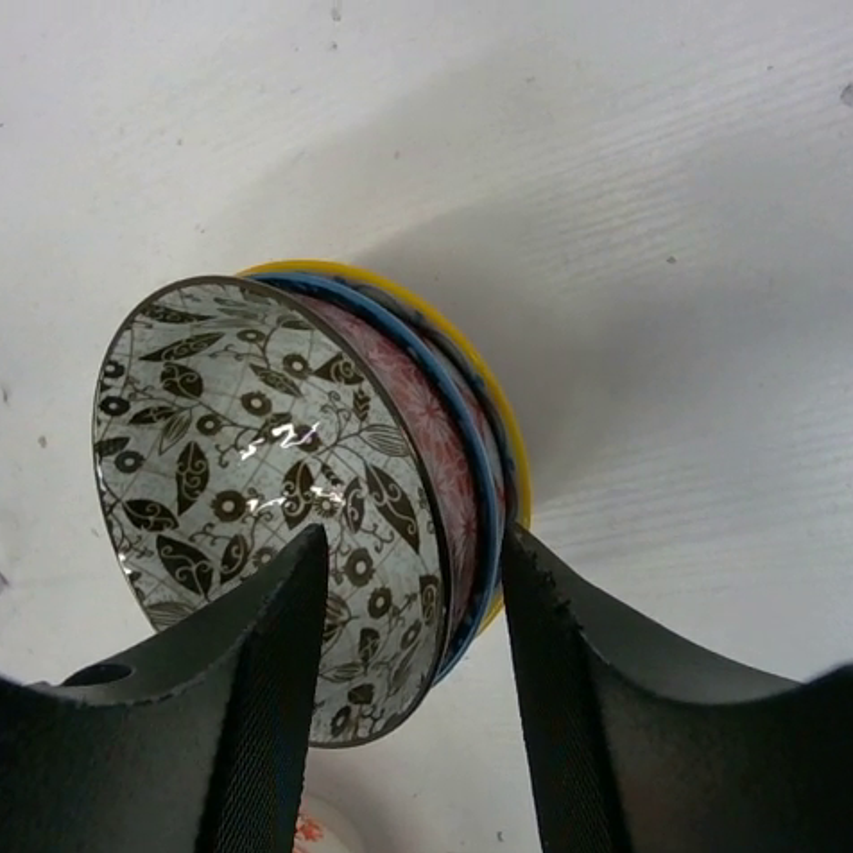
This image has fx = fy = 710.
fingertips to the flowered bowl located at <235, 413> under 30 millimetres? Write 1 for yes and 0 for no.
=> 0
